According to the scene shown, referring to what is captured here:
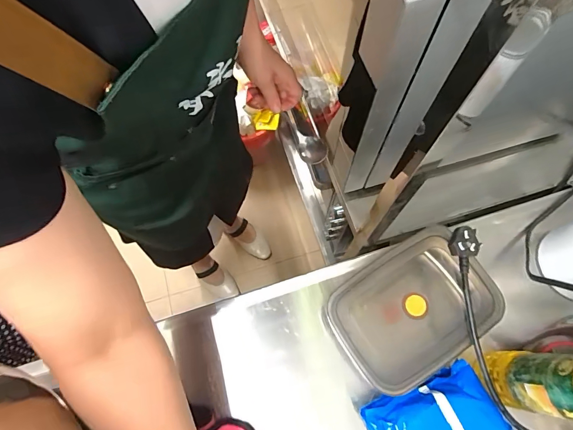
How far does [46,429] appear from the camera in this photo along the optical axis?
24.6 cm

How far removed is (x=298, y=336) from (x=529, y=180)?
0.583 meters

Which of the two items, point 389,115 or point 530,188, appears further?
point 530,188

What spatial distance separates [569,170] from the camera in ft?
2.422

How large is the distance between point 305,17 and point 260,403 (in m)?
0.772

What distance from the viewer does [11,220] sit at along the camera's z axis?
0.189 meters

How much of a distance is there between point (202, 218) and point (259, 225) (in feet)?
1.893

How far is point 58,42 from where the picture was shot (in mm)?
179

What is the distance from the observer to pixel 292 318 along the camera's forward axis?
0.706 m

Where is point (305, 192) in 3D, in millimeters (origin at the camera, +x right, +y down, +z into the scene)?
(67, -78, 1249)

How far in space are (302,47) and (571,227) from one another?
588mm

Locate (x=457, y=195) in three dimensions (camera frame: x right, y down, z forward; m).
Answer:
(0.374, -0.042, 0.774)

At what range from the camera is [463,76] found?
0.278m

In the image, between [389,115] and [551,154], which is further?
[551,154]

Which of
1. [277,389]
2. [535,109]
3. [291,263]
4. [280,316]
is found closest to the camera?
[277,389]

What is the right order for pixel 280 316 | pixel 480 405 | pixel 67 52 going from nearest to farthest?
pixel 67 52 → pixel 480 405 → pixel 280 316

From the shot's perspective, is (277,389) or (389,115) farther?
(277,389)

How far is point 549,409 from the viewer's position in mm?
317

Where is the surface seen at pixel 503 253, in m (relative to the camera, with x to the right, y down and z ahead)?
(0.315, 0.056, 0.516)

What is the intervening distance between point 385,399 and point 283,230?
98.1 cm

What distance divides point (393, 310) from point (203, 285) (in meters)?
0.918

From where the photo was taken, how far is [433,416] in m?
0.373

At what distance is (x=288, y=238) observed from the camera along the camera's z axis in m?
1.348
